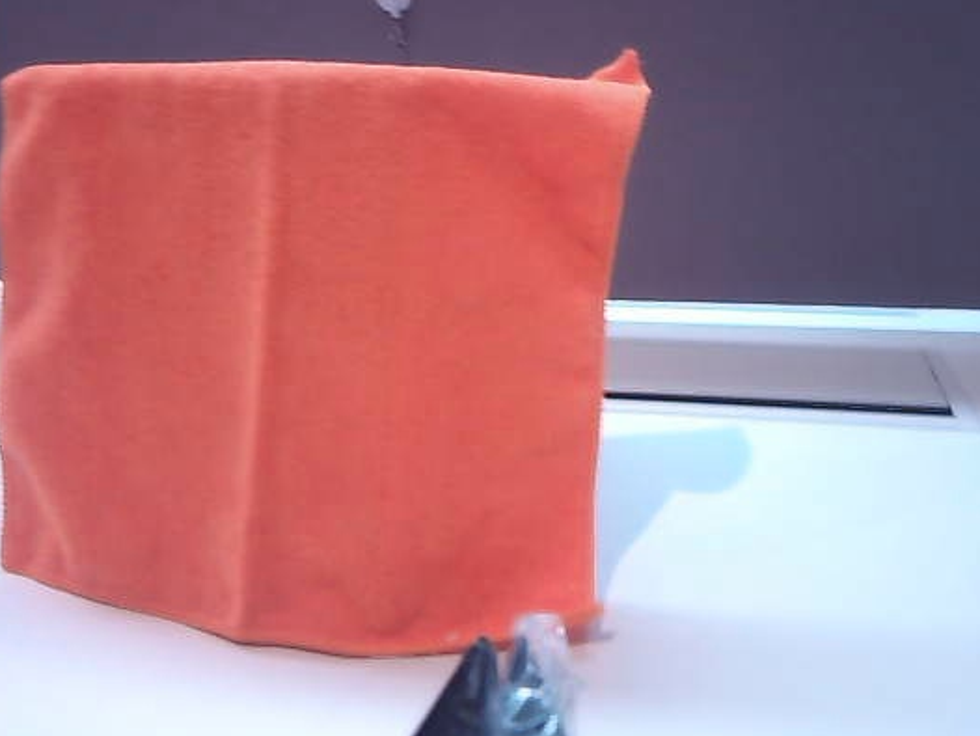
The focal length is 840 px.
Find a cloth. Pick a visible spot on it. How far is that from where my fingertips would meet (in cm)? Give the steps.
Where the fingertips would meet: pixel (505, 653), depth ≈ 9.6 cm
Cloth: pixel (315, 347), depth ≈ 34.8 cm
Ahead = object depth − fingertip depth = 34.8 − 9.6 = 25.2 cm
Right of the fingertips ≈ -10.1 cm
Down from the fingertips ≈ -2.7 cm
Straight-line distance = √(ahead² + right² + down²) = √(25.2² + (-10.1)² + (-2.7)²) = 27.3 cm
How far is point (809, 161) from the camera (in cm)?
59.5
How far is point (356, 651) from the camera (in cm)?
35.0
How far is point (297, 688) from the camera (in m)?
0.333
